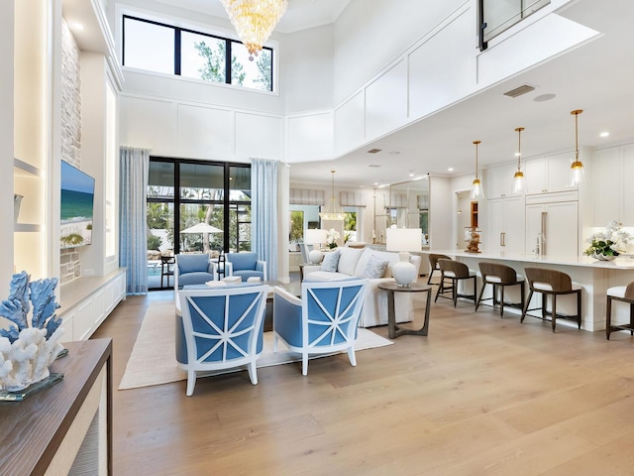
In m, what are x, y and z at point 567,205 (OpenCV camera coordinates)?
(4.84, -0.62, 6.48)

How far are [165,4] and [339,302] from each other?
24.8 ft

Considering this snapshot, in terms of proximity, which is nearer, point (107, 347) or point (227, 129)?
point (107, 347)

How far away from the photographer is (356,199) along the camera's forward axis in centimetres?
1095

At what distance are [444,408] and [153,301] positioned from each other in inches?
206

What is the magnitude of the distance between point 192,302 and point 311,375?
1.23m

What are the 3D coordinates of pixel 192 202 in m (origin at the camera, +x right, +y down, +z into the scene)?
(-2.76, -0.78, 7.45)

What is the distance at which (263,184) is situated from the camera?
7.70 m

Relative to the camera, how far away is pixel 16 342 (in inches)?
38.7

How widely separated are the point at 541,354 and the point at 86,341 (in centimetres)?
392

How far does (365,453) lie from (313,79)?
24.9 ft

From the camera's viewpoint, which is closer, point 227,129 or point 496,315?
point 496,315

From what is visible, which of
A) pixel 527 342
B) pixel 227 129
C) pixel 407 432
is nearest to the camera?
pixel 407 432

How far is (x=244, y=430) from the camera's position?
2100 millimetres

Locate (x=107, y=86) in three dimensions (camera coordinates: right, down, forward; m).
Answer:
(-3.35, -2.41, 5.36)

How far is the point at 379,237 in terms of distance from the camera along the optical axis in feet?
36.4

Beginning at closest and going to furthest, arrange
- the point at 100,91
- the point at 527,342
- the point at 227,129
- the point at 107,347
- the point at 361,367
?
the point at 107,347, the point at 361,367, the point at 527,342, the point at 100,91, the point at 227,129

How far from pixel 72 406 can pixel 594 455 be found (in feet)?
8.41

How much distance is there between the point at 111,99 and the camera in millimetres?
5762

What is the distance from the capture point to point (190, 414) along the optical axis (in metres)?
2.29

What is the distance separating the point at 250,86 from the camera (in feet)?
25.7

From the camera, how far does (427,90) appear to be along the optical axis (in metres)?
4.50

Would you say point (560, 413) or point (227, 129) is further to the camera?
point (227, 129)
